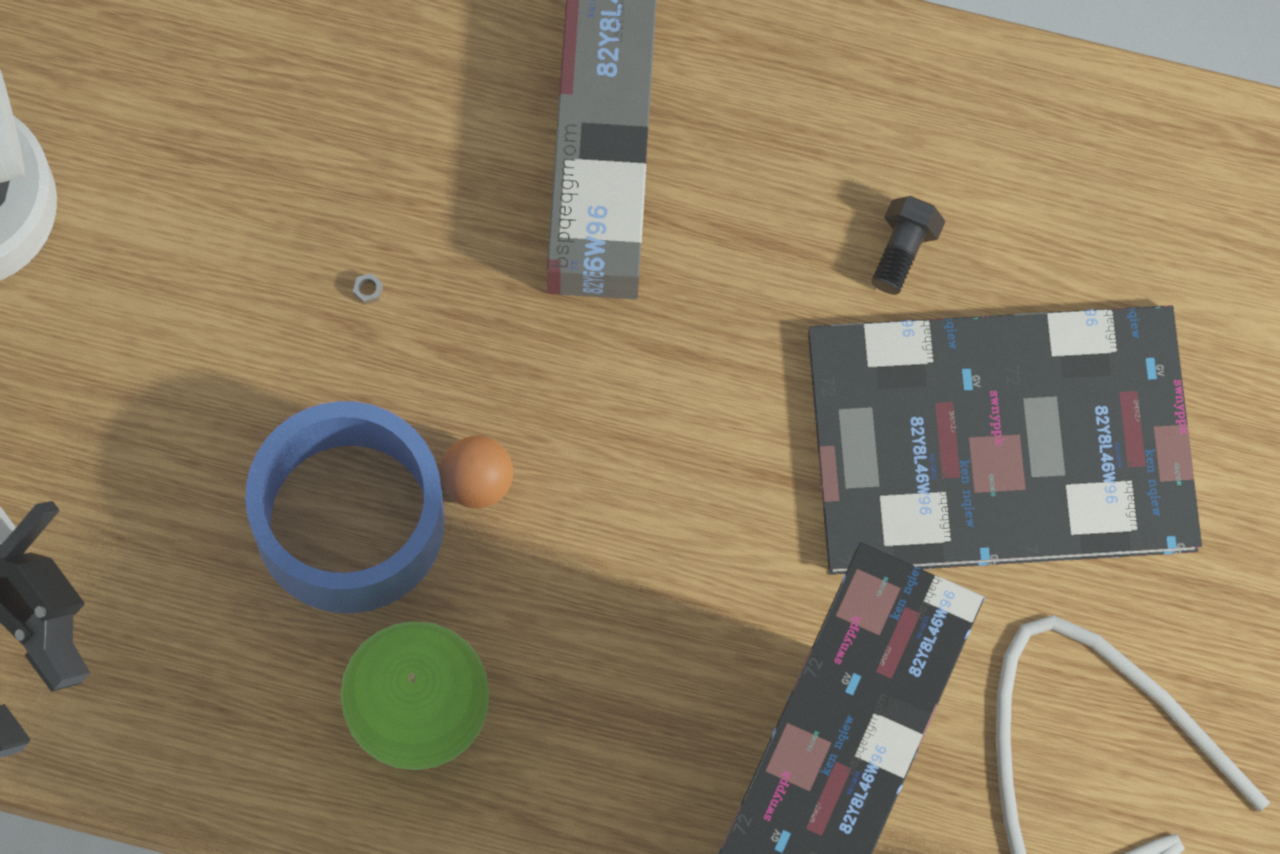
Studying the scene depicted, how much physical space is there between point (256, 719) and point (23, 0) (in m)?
0.39

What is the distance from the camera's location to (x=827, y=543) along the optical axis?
5.366 feet

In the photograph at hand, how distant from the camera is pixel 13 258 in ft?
5.40

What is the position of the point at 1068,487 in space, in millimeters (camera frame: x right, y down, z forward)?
(207, 29, 1635)

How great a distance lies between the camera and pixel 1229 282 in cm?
168.0

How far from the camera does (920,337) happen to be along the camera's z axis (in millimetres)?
1656

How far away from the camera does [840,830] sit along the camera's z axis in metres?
1.39

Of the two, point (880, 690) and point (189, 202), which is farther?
point (189, 202)

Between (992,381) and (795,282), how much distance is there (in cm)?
11.0

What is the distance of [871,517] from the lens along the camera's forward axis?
1629 millimetres

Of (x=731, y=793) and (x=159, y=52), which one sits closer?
(x=731, y=793)

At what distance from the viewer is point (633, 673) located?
161.6 cm

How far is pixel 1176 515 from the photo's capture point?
5.356 ft

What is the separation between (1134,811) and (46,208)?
59.9 centimetres

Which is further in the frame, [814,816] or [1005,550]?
[1005,550]

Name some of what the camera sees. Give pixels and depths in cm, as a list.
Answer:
- bolt (905, 240): 166.1 cm

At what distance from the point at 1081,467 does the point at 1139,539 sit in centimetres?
4.5

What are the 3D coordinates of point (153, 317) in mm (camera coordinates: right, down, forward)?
(-239, -54, 1662)
